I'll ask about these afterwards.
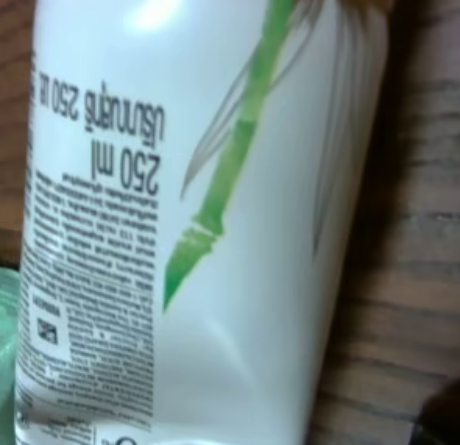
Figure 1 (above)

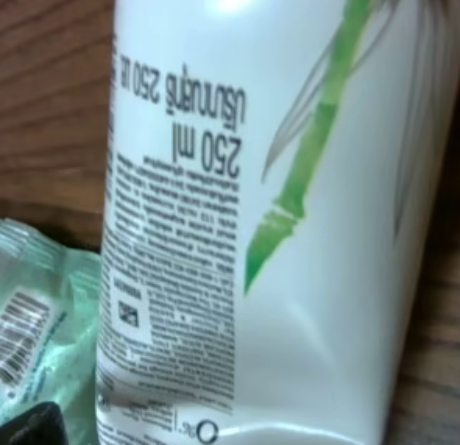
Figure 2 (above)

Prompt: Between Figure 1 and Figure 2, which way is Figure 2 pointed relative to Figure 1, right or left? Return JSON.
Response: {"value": "left"}

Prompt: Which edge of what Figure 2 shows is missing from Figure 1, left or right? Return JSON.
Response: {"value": "left"}

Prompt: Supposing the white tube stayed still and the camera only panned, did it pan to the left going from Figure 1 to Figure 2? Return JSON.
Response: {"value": "yes"}

